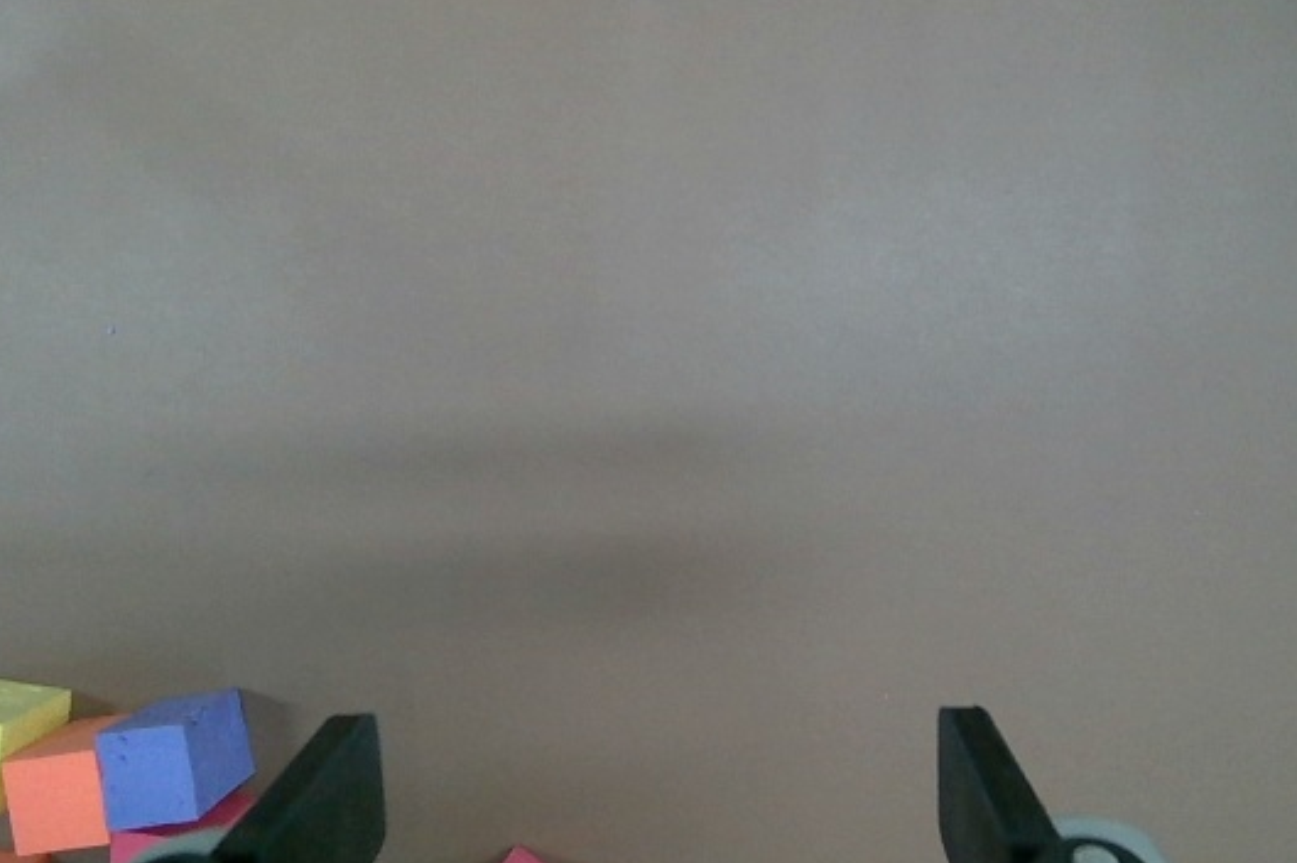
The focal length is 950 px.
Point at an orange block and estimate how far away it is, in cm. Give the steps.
Position in the image: (50, 778)
Edge pixels: (59, 732), (73, 847)
Size in pixels = √((73 − 59)² + (847 − 732)²) = 116 px
True size ≈ 6.9 cm
Distance = focal length × true size ÷ size in pixels = 950 × 6.9 ÷ 116 = 56.5 cm
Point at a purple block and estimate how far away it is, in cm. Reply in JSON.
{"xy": [175, 758], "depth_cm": 56.4}
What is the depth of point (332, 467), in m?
0.624
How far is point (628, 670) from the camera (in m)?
0.619
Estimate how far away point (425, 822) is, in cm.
63.0
